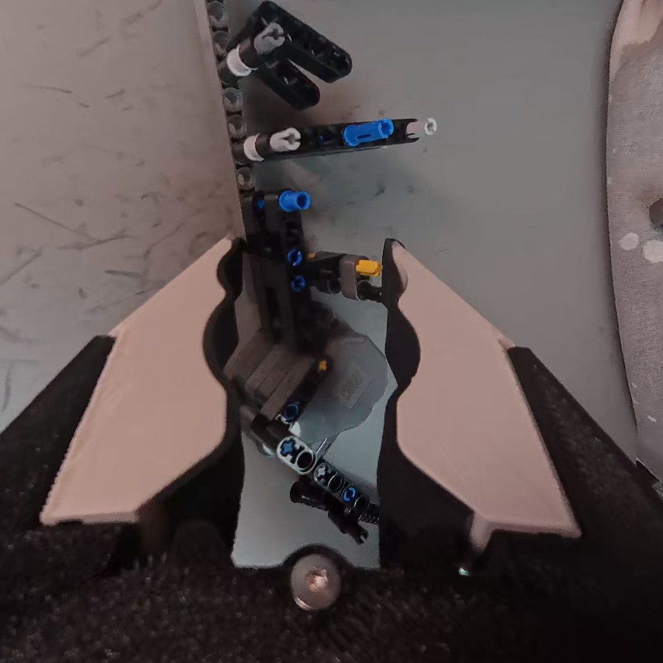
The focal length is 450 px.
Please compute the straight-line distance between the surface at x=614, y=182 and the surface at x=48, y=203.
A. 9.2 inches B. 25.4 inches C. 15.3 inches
A. 9.2 inches
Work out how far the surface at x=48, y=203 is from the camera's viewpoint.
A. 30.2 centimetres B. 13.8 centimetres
B. 13.8 centimetres
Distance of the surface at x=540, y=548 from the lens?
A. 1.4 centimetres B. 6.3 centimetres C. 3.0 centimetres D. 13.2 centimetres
B. 6.3 centimetres
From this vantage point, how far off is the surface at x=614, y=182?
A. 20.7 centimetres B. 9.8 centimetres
A. 20.7 centimetres
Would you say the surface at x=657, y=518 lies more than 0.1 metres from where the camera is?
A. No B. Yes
A. No
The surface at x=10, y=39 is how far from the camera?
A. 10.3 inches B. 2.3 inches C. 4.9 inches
C. 4.9 inches
